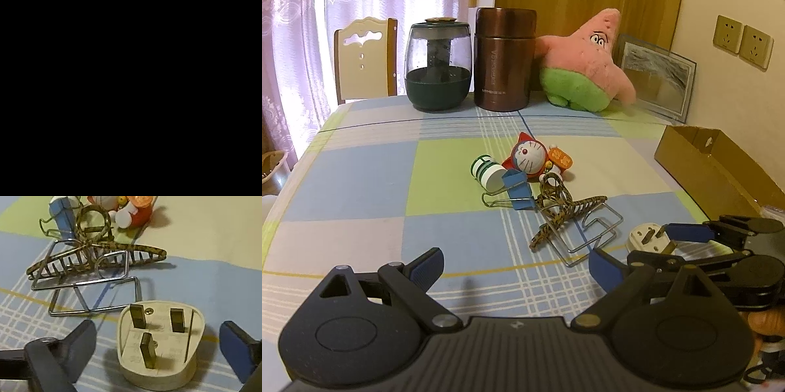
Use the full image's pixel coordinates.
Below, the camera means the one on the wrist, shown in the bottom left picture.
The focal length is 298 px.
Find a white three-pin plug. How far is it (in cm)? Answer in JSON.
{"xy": [158, 347], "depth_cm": 15.1}
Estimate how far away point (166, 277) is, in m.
0.219
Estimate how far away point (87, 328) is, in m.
0.122
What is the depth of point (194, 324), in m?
0.163
